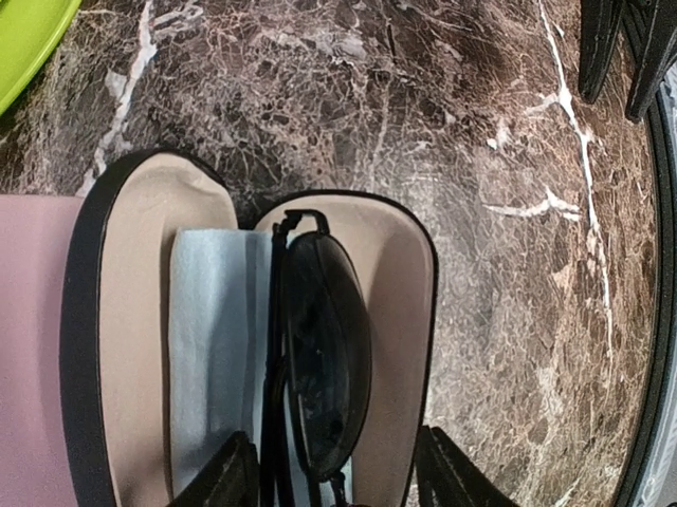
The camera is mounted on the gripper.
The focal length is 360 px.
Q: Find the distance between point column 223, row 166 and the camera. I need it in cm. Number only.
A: 12.1
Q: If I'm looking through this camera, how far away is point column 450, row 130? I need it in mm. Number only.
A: 145
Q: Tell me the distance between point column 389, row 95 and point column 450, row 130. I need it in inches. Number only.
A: 1.2
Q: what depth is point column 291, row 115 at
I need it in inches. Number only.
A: 5.0
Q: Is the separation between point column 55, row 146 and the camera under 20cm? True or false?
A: True
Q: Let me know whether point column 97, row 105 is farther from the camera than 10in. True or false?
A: False
